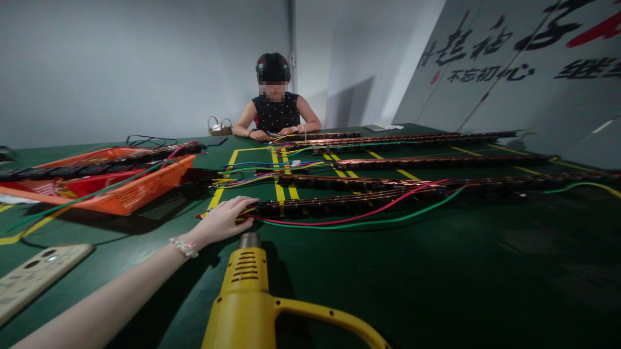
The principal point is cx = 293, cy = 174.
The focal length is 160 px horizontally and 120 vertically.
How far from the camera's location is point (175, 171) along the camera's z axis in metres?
0.455

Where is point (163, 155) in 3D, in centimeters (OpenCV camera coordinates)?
(-41.2, -8.1, 49.3)

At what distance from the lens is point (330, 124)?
257.7cm

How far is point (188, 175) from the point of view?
1.821 ft

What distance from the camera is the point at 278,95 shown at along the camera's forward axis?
0.997 meters

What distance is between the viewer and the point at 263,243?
0.289 metres

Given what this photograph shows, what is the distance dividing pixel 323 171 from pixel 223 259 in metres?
0.422

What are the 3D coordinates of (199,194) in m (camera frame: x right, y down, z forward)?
(-0.256, 0.069, 0.423)

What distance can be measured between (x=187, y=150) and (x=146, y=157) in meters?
0.130

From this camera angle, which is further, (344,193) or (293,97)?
(293,97)

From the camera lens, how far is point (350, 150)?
0.681 metres

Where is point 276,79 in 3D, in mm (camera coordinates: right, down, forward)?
(-99, -728, 895)

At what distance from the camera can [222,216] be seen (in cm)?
30.3

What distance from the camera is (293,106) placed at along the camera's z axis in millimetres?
1050

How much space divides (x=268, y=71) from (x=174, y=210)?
3.163 ft

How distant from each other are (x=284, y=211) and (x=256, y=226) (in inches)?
2.83

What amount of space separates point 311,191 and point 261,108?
0.926 meters

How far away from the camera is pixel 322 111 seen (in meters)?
2.339

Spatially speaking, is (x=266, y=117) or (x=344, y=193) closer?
(x=344, y=193)

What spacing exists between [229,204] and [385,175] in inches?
18.95
